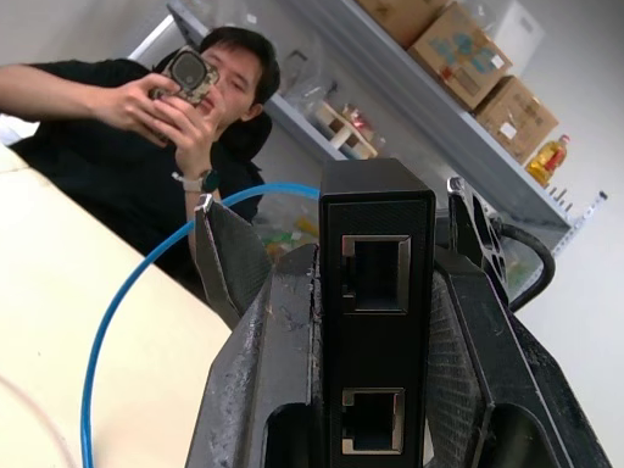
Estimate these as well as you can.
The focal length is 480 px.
Operator: What distance separates the seated person at (173, 134) from the camera in inches?
Robot: The camera sees the seated person at (173, 134) at a depth of 31.2 inches.
Operator: Let me know the depth of the box at (375, 329). [inches]
Robot: The camera sees the box at (375, 329) at a depth of 3.2 inches.
Operator: Please report the distance between the lens and the surface at (416, 369). [inches]
Robot: The depth of the surface at (416, 369) is 3.3 inches.
Operator: the depth at the surface at (120, 66) in inches?
Robot: The z-distance from the camera to the surface at (120, 66) is 41.3 inches.
